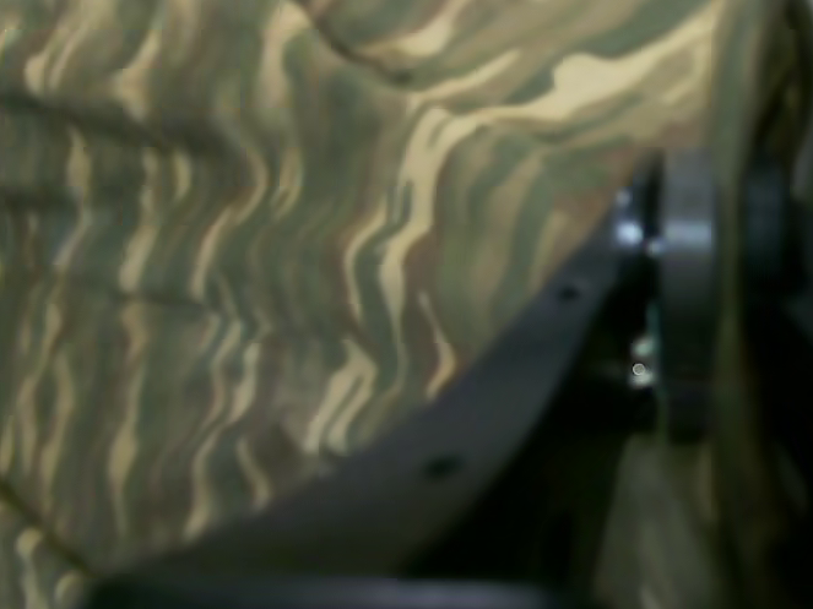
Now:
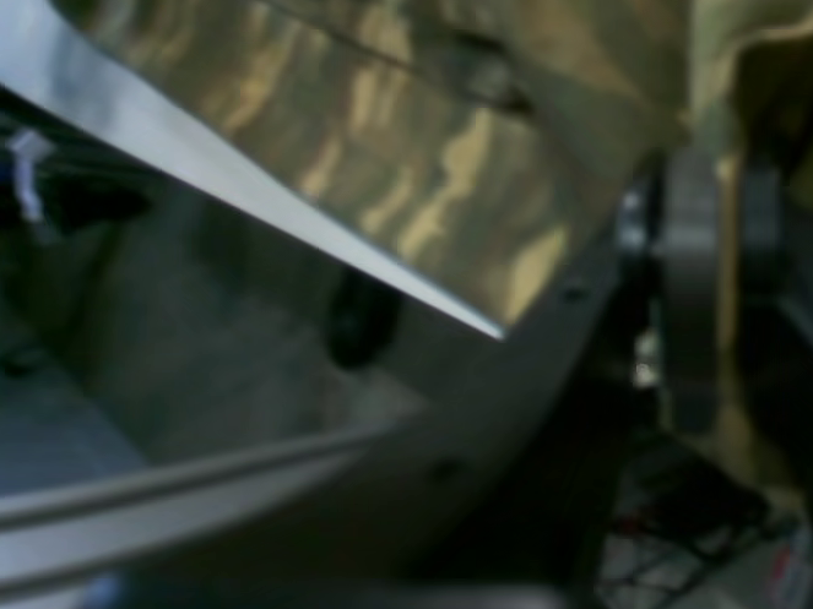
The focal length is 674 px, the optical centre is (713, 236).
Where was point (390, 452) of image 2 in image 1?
on the gripper
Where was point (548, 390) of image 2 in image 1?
on the gripper
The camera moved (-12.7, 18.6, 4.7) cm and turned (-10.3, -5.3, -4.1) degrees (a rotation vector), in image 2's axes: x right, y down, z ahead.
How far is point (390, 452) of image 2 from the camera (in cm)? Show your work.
In image 1: it moves with the camera, so can't triangulate
Estimated depth ≈ 6.1 cm
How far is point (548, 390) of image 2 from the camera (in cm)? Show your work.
In image 1: it moves with the camera, so can't triangulate
Estimated depth ≈ 6.9 cm
